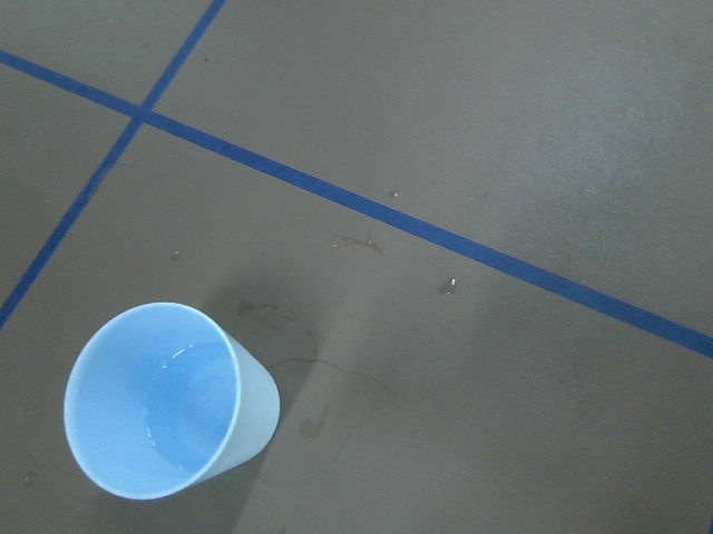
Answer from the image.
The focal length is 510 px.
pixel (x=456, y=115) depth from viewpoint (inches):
12.5
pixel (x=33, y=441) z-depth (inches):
11.7
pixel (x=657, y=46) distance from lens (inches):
12.2
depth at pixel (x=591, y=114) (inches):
11.9
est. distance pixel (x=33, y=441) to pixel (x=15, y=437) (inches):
0.5
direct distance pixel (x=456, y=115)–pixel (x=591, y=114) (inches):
3.1
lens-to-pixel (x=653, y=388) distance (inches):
9.8
